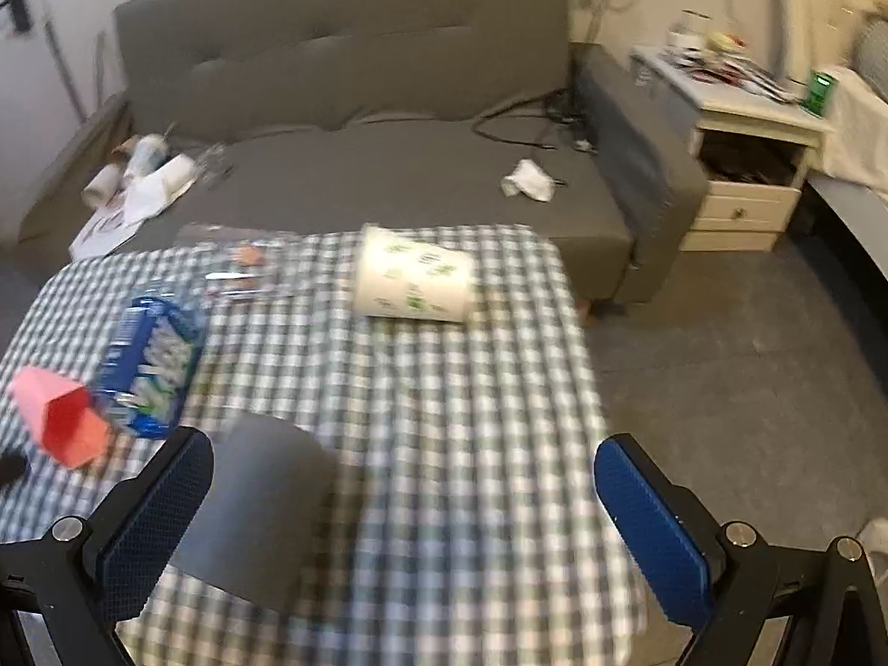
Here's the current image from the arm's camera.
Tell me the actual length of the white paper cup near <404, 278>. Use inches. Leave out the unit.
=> 3.3
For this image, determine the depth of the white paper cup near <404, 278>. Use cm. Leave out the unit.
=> 32.4
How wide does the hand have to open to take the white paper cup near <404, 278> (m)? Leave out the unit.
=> 0.056
